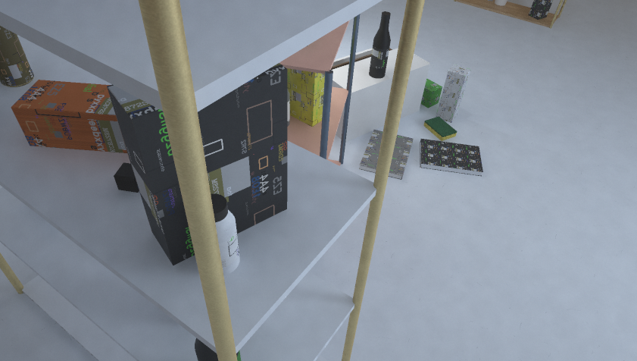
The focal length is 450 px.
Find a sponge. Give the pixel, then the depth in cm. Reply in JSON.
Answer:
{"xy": [440, 128], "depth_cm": 177.7}

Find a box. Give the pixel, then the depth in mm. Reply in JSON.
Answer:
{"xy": [453, 92], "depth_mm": 1770}

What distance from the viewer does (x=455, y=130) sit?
1.770 meters

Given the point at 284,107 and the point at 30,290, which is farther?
the point at 30,290

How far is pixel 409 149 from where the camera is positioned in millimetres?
1682

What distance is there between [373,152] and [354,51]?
0.441 metres

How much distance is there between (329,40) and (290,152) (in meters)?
0.419

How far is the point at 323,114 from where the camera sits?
3.183 ft

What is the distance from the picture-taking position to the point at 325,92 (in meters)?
0.933

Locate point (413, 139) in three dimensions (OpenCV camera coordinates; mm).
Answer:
(363, -158, 1730)

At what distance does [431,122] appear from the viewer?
180.4 centimetres

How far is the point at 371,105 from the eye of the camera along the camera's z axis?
1.689 metres

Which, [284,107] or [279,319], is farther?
[279,319]

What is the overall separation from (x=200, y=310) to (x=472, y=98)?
1.786 meters

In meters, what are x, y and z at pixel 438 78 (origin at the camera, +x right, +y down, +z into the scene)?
(0.564, -0.477, 2.113)

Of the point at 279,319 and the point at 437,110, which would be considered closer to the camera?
the point at 279,319

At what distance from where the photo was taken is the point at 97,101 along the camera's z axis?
64.9 cm

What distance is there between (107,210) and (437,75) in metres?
1.836

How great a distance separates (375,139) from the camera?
1.713 m

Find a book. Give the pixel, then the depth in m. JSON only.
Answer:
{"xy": [398, 156], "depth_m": 1.646}
